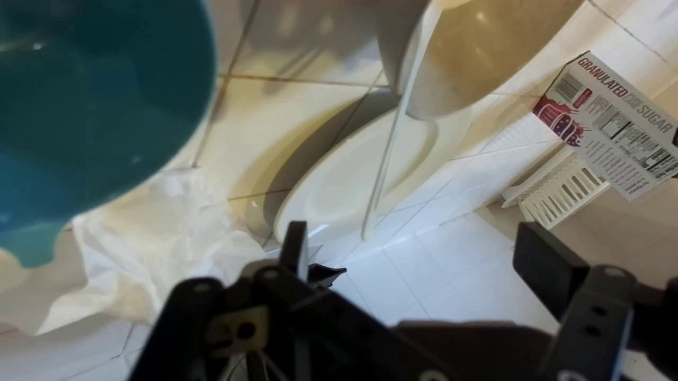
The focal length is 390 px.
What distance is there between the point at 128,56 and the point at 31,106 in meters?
0.037

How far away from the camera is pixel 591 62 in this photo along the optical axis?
46.1 cm

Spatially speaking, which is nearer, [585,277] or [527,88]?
[585,277]

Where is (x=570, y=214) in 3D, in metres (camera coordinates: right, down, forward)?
(0.599, 0.061, 1.014)

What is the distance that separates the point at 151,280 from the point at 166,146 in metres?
0.161

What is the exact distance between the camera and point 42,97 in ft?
0.410

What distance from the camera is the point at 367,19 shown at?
0.715 feet

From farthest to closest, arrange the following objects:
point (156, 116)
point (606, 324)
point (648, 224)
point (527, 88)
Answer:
point (648, 224) > point (527, 88) > point (156, 116) > point (606, 324)

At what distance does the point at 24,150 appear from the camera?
4.63 inches

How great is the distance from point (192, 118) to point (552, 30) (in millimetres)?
202

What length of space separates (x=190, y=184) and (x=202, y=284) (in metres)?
0.144

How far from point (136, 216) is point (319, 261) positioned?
1.199 feet

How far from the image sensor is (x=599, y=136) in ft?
1.554

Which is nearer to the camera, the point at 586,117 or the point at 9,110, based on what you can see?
the point at 9,110

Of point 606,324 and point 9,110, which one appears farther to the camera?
point 9,110

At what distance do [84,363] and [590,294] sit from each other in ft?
1.508

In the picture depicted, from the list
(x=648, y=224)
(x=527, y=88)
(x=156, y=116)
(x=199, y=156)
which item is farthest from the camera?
(x=648, y=224)

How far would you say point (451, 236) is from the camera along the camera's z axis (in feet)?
2.969

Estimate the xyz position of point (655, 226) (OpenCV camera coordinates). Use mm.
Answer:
(931, 106, 1150)

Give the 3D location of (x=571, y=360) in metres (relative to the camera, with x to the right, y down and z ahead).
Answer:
(0.044, 0.032, 0.073)

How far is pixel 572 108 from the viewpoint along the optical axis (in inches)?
19.11

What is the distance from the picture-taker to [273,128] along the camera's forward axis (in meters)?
0.251

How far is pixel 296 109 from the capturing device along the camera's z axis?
248 mm
